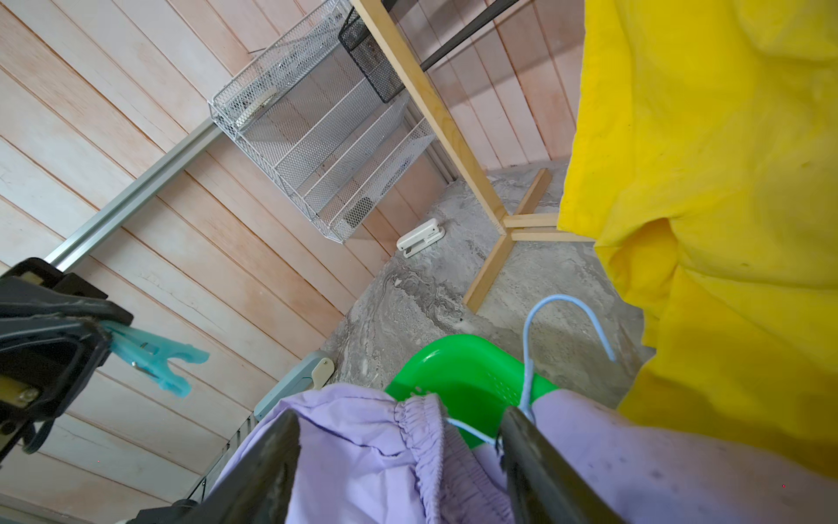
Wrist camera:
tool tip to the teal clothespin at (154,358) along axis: 5.7 cm.
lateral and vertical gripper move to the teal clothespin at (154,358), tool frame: 13.8 cm to the left / 3.0 cm down.
